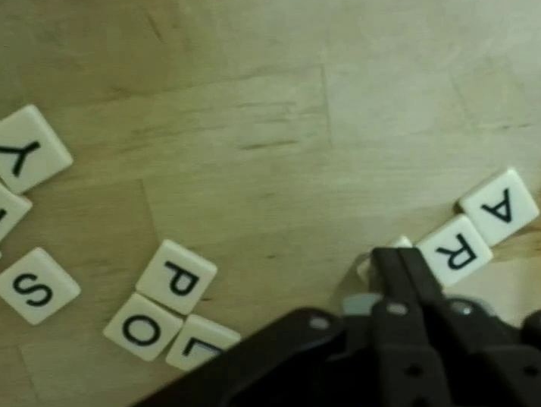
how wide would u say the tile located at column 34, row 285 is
I'd estimate 0.7 inches.
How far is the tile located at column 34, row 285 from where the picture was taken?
That's 6.5 inches.
